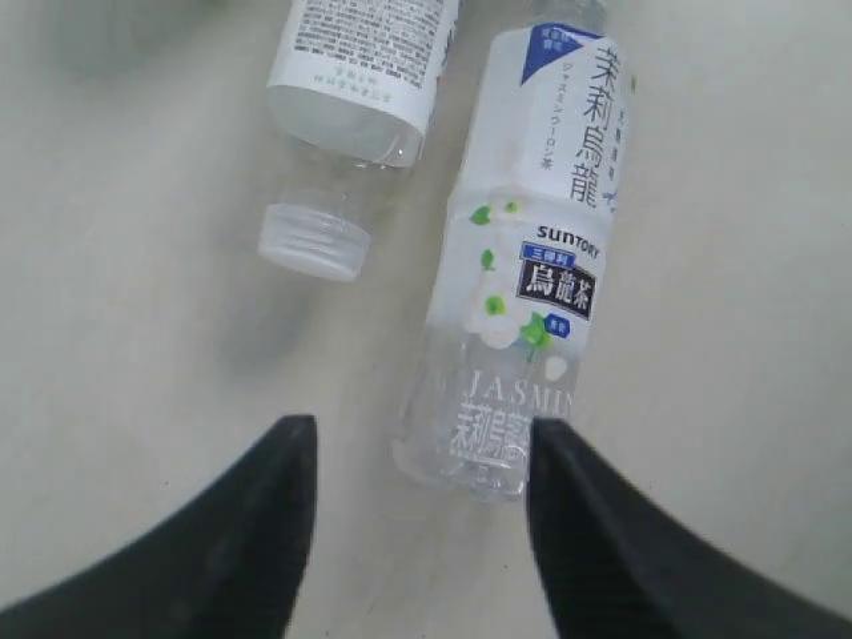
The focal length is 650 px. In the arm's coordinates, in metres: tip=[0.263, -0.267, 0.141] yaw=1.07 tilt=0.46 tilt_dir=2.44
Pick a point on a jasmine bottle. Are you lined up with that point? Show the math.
Jasmine bottle: pixel (533, 266)
Spot straight below the gripper: (395, 404)
Error right in the image ≈ 0.046 m
Error up in the image ≈ 0.049 m
Image right, in the arm's axes = (cos(yaw), sin(yaw)) = (cos(1.07), sin(1.07)) = (0.480, 0.877)
Image up, in the arm's axes = (-sin(yaw), cos(yaw)) = (-0.877, 0.480)
Move = error right × image right + error up × image up = 0.046 × (0.480, 0.877) + 0.049 × (-0.877, 0.480) = (-0.021, 0.064) m
Target = tip + move = (0.263, -0.267) + (-0.021, 0.064) = (0.242, -0.203) m
Length of the move = √((-0.021)² + 0.064²) = 0.067 m
Lined up (within 0.02 m)? 0.067 ≥ 0.02, so no
